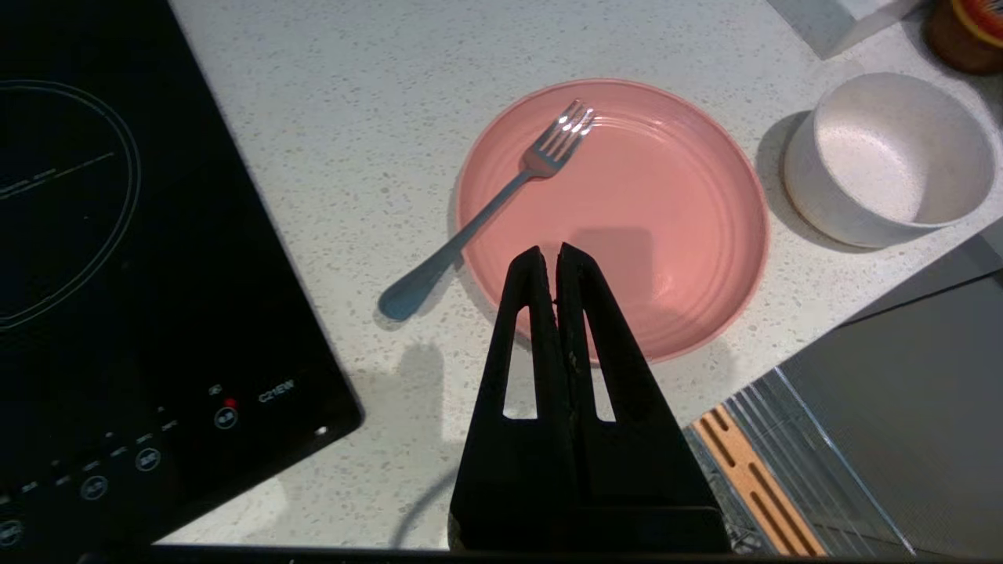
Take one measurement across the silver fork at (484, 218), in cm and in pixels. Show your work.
Actual size ≈ 20.2 cm
Opposite edges: (387, 316), (593, 109)
Apparent size = √((593 - 387)² + (316 - 109)²) = 292 px
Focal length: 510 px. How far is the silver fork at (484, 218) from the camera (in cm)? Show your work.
Distance = focal length · actual size / apparent size = 510 · 20.2 / 292 = 35.3 cm
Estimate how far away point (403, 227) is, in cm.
34.6
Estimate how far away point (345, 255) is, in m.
0.339
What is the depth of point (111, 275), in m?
0.328
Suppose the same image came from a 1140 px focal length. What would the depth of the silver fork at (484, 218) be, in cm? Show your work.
Distance = focal length · actual size / apparent size = 1140 · 20.2 / 292 = 78.9 cm
